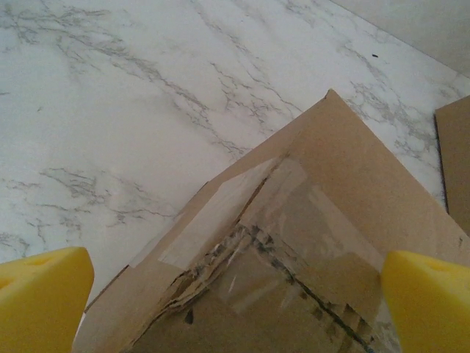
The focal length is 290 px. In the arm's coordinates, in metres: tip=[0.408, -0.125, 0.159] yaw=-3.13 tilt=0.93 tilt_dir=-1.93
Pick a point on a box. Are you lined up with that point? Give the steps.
Box: pixel (266, 265)
Where the gripper would land, going straight down: (236, 265)
Error right in the picture: about 0.000 m
Error up in the picture: about -0.001 m
Picture right, in the arm's axes = (cos(yaw), sin(yaw)) = (cos(-3.13), sin(-3.13)) = (-1.000, -0.012)
Picture up, in the arm's axes = (-sin(yaw), cos(yaw)) = (0.012, -1.000)
Move = error right * picture right + error up * picture up = 0.000 * (-1.000, -0.012) + (-0.001) * (0.012, -1.000) = (0.000, 0.001) m
Target = tip + move = (0.408, -0.125) + (0.000, 0.001) = (0.408, -0.124) m
Length of the move = sqrt(0.000^2 + 0.001^2) = 0.001 m
Lined up (within 0.02 m)? 0.001 < 0.02, so yes
